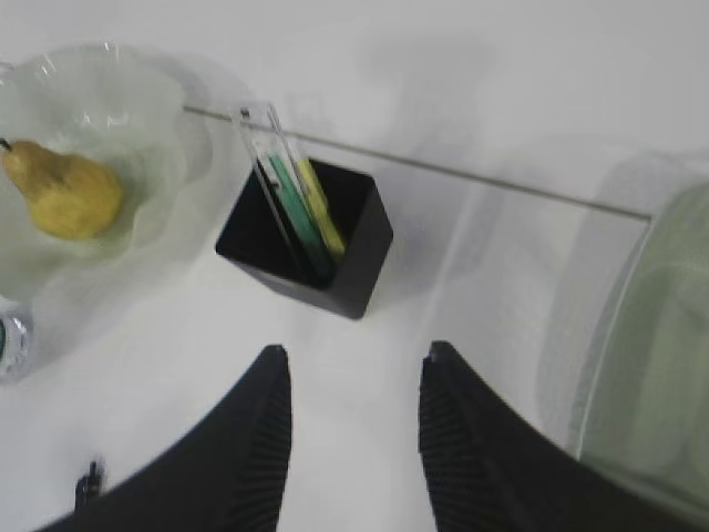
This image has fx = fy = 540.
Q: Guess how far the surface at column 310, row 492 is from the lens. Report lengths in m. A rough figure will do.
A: About 0.35 metres
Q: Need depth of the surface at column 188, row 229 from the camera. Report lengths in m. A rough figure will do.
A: About 0.43 metres
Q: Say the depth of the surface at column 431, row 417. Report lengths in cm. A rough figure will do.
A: About 11 centimetres
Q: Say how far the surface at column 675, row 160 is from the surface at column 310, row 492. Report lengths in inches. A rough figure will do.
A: About 13 inches
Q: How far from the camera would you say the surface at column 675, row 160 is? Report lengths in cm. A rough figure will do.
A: About 38 centimetres
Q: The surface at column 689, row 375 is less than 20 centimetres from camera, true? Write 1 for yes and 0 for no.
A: 0
